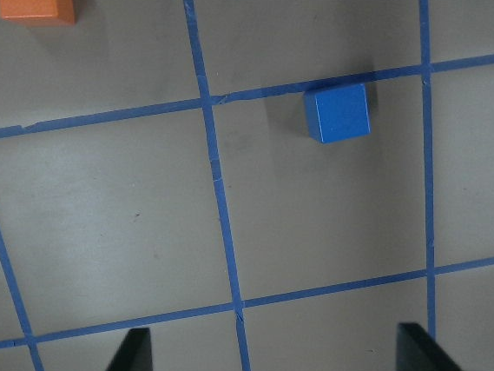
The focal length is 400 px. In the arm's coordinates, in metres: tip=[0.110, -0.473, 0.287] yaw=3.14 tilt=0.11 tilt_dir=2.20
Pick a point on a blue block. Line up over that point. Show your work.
Blue block: at (337, 112)
Spot straight below the gripper: (235, 194)
Offset right in the picture ~ 0.096 m
Offset up in the picture ~ 0.087 m
Picture right, in the arm's axes = (cos(yaw), sin(yaw)) = (cos(3.14), sin(3.14)) = (-1.000, 0.002)
Picture up, in the arm's axes = (-sin(yaw), cos(yaw)) = (-0.002, -1.000)
Move = offset right * picture right + offset up * picture up = 0.096 * (-1.000, 0.002) + 0.087 * (-0.002, -1.000) = (-0.096, -0.087) m
Target = tip + move = (0.110, -0.473) + (-0.096, -0.087) = (0.014, -0.560) m
Distance to move = sqrt((-0.096)**2 + (-0.087)**2) = 0.130 m
Lined up before moving (within 0.02 m)? 0.130 >= 0.02, so no
